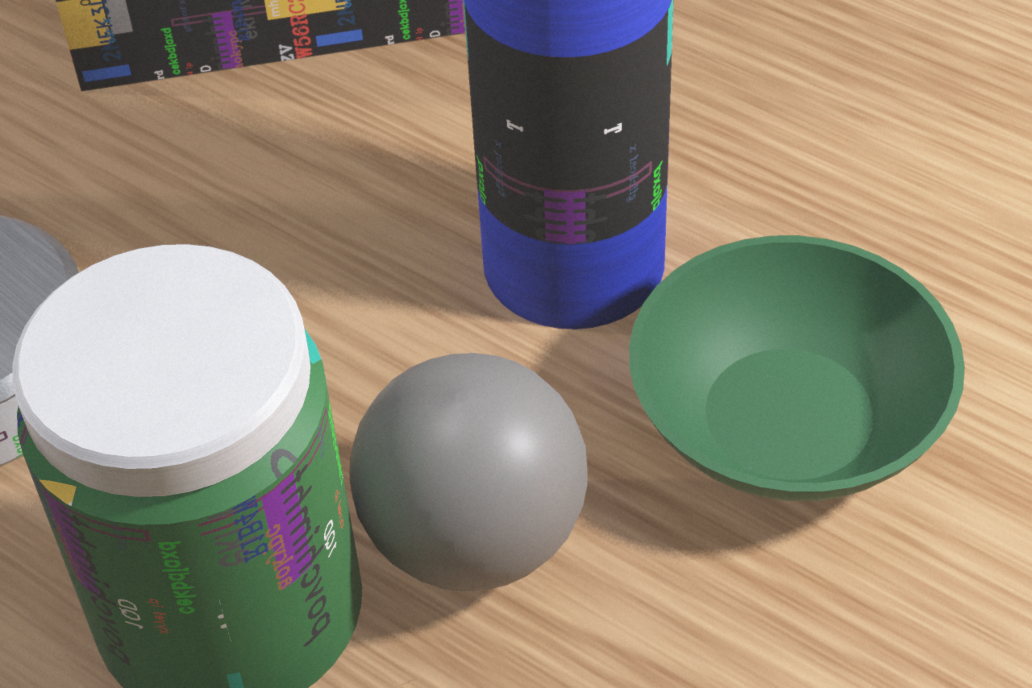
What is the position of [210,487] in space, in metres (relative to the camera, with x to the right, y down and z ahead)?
(-0.072, 0.034, 0.459)

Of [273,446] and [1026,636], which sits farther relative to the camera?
[1026,636]

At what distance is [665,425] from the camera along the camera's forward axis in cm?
55.7

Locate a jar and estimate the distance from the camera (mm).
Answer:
(190, 470), 450 mm

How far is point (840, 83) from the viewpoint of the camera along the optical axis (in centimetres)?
69.2

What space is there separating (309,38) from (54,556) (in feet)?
0.739

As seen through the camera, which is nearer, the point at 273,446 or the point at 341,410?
the point at 273,446

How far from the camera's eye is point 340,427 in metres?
0.600

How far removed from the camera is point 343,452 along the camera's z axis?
23.38 inches

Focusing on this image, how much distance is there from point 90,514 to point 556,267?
0.191m

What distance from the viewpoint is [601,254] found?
0.597 metres

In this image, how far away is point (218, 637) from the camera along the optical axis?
49.8 centimetres

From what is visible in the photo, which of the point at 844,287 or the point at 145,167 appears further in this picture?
the point at 145,167

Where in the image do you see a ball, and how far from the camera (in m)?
[468,471], 0.513 m

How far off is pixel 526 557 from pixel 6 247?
20.0 cm

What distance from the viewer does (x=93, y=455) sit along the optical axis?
44.8 centimetres

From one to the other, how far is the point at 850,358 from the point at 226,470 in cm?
22.7

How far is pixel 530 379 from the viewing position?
1.752 ft

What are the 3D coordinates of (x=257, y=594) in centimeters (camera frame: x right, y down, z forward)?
(-6.5, 6.3, 49.1)
